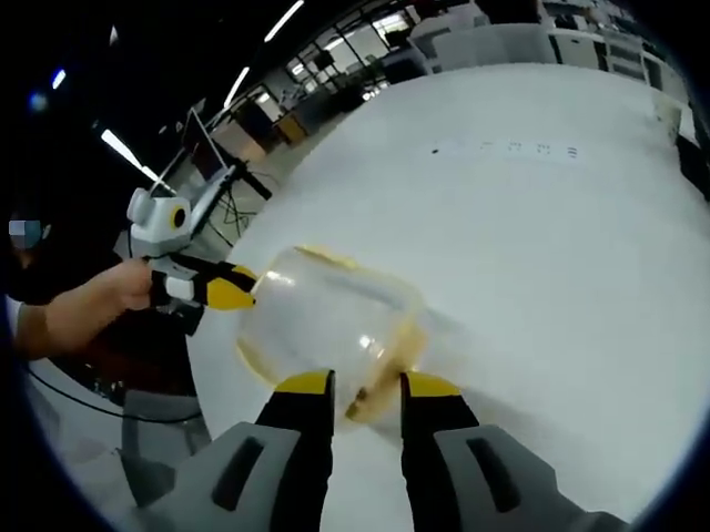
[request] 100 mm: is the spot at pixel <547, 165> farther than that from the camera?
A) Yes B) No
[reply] A) Yes
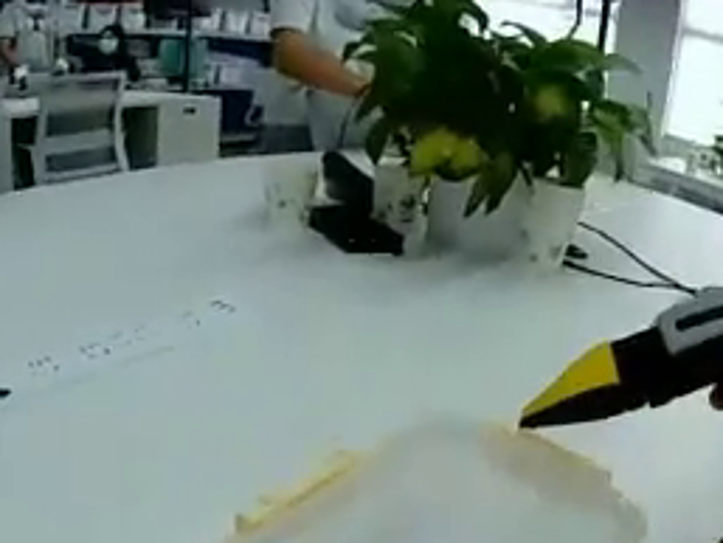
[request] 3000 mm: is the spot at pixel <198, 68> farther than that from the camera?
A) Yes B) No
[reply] A) Yes
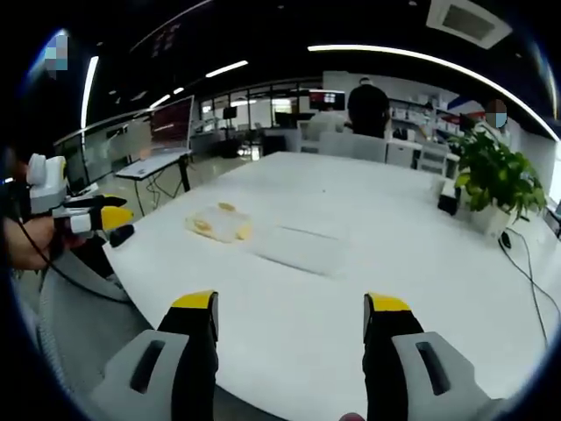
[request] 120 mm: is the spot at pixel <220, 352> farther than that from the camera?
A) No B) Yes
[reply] B) Yes
